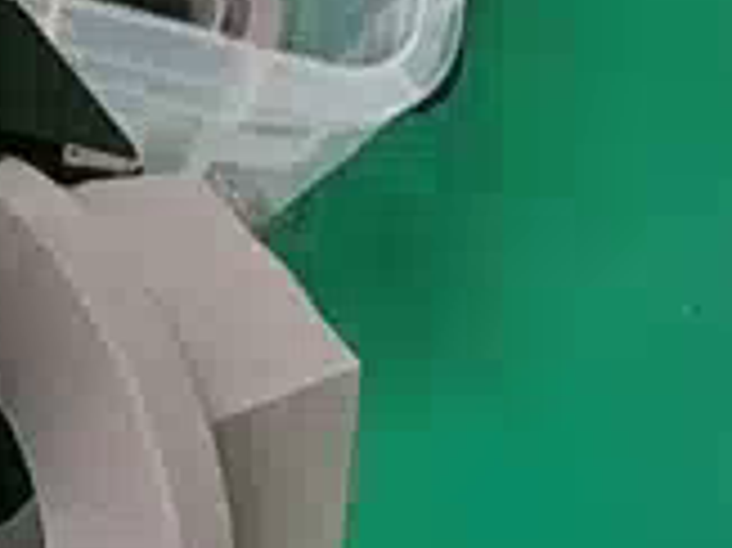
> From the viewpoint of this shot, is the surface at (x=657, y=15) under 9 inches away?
no
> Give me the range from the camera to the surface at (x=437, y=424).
399 millimeters
